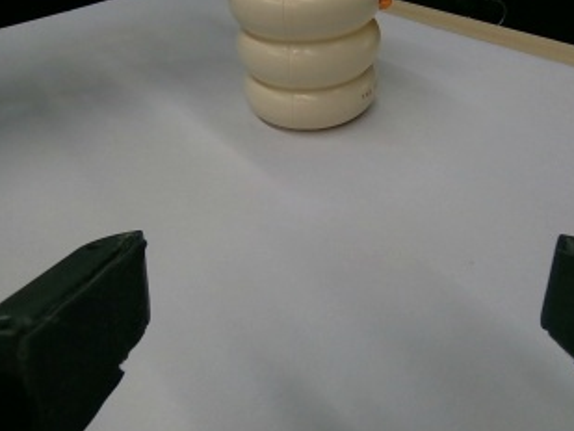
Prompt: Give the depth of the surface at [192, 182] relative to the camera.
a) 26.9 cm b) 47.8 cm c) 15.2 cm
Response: a)

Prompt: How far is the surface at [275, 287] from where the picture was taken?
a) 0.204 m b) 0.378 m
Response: a)

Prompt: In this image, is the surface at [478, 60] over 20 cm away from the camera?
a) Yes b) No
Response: a)

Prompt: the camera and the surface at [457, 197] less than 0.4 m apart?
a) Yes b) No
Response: a)

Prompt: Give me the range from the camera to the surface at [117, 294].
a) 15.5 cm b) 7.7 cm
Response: b)

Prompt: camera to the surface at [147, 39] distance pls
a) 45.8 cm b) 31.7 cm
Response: a)

